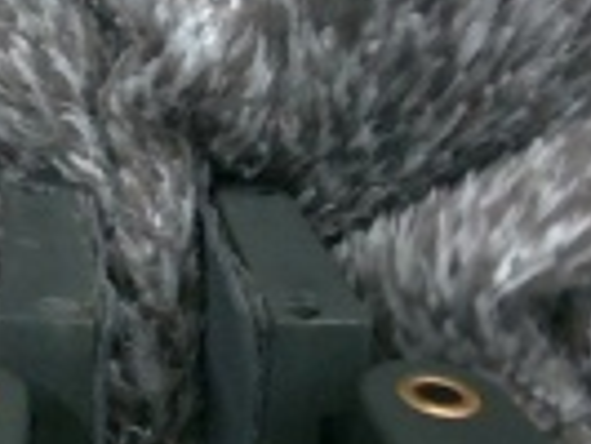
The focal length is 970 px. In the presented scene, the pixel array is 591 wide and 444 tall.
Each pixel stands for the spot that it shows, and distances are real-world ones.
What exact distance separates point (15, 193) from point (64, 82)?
14 millimetres

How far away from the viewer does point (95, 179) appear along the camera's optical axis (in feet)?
0.312

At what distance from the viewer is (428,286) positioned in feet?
0.334

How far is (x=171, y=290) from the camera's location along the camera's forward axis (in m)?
0.094

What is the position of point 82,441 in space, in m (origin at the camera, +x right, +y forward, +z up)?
(-0.017, 0.077, -0.018)

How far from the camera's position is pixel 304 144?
10.1 centimetres

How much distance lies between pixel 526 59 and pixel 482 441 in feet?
0.137

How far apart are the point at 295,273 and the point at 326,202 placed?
0.079ft

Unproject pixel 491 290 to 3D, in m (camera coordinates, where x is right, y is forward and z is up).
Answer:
(0.018, 0.101, -0.007)

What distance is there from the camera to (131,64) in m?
0.104

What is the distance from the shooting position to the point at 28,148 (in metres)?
0.095

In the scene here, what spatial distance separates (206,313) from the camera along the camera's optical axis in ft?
0.305

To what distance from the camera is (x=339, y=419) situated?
0.078 meters

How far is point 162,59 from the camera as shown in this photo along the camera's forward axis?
0.357 feet

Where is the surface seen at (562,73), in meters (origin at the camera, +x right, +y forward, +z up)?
(0.024, 0.100, 0.014)
